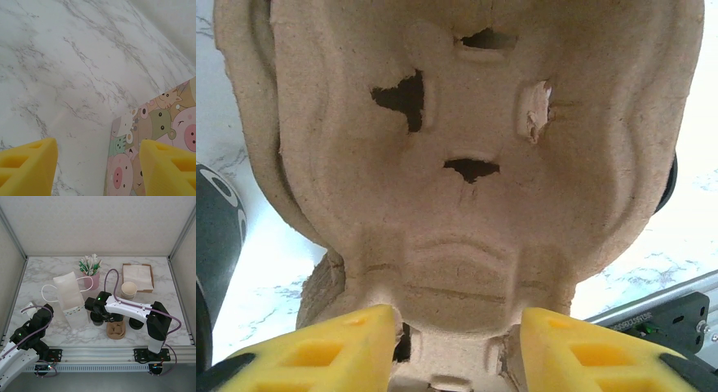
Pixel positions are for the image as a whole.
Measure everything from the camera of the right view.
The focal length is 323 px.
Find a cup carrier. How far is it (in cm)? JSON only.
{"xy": [465, 123], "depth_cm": 12.9}
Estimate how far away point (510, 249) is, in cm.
10.0
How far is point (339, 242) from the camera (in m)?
0.100
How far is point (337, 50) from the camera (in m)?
0.087
